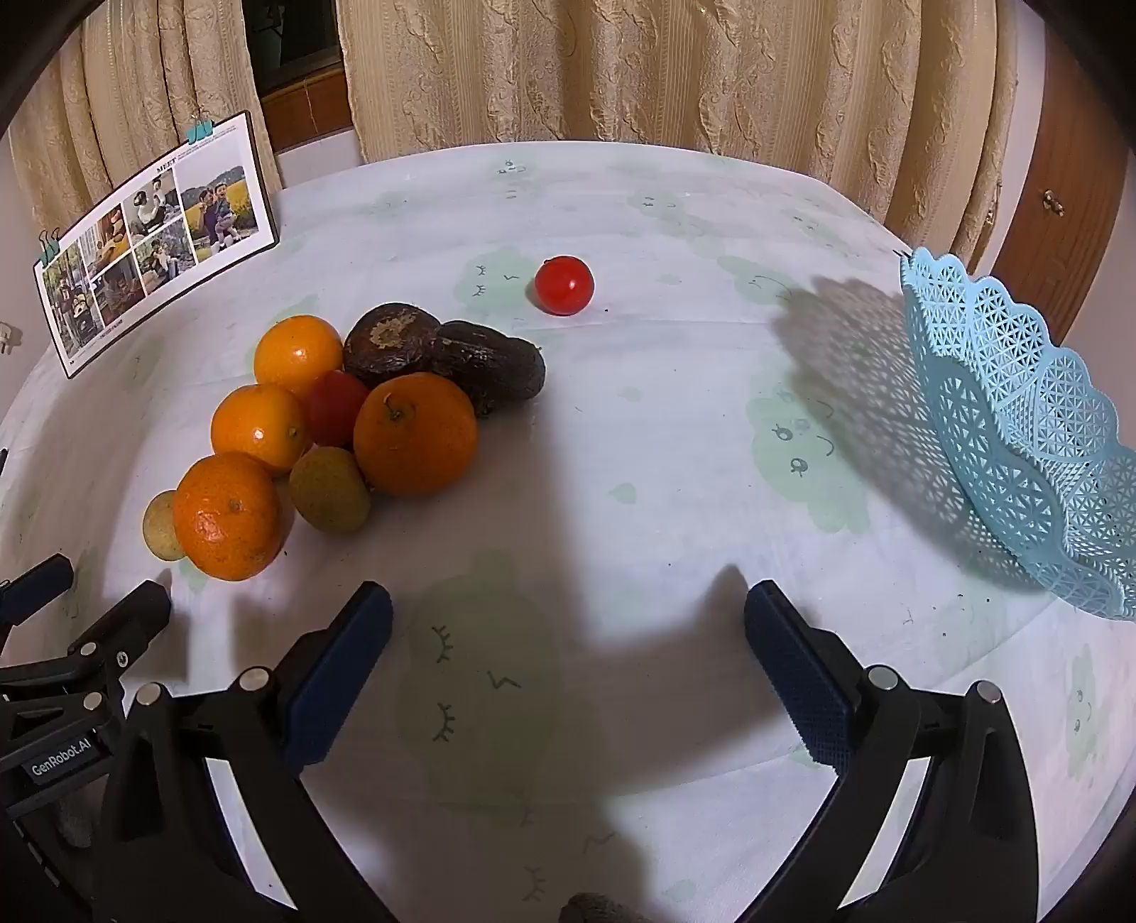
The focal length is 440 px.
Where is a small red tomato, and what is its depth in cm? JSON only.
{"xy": [566, 283], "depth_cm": 17.7}
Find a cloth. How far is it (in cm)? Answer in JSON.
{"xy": [569, 719], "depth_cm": 9.4}
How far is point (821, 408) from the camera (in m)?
0.154
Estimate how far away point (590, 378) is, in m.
0.164
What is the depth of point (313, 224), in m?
0.300
